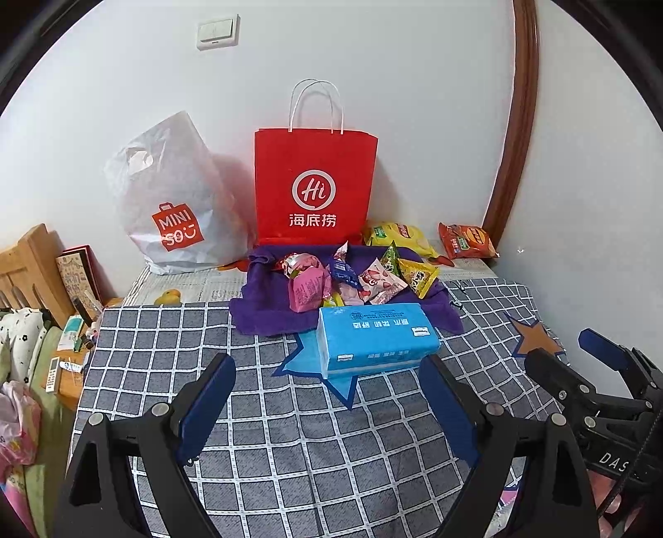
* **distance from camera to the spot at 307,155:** 0.422 meters
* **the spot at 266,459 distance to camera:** 0.224 meters
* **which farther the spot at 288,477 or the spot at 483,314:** The spot at 483,314
